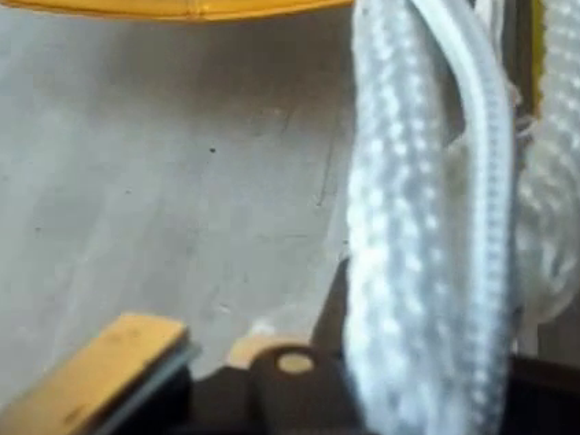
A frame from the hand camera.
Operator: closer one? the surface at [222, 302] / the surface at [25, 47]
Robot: the surface at [222, 302]
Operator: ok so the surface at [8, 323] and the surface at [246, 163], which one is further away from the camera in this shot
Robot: the surface at [246, 163]
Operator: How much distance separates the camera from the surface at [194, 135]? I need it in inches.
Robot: 32.8 inches
